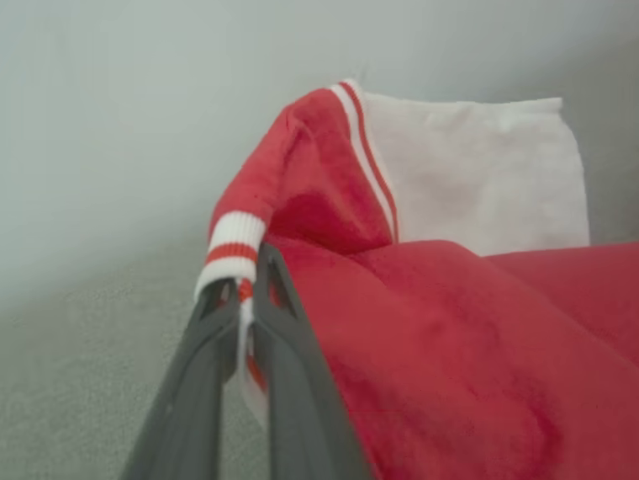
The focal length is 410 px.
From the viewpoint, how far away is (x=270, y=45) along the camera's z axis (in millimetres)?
404

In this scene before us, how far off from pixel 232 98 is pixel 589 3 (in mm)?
493

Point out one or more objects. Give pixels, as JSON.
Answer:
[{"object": "striped cuff", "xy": [233, 244]}, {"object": "white panel", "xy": [477, 168]}, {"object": "red cloth", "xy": [459, 362]}]

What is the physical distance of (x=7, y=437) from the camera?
0.576 ft

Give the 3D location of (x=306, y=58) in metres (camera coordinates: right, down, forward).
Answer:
(-0.014, -0.190, 0.431)

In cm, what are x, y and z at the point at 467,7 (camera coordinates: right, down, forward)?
(16.6, -26.4, 49.5)

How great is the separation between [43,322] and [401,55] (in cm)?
45.4

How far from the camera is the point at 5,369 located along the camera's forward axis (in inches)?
8.20

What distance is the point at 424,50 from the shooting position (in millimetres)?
500

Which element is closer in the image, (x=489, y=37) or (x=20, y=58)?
(x=20, y=58)

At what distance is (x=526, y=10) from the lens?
539 millimetres

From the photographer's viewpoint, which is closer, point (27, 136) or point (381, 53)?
point (27, 136)

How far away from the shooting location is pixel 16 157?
1.090 ft

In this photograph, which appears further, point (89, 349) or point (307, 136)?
point (89, 349)

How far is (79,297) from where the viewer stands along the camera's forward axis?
0.829 ft

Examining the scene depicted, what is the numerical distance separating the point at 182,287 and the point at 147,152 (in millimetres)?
210

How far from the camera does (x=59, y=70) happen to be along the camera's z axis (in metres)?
0.316

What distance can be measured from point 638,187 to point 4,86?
1.544 ft
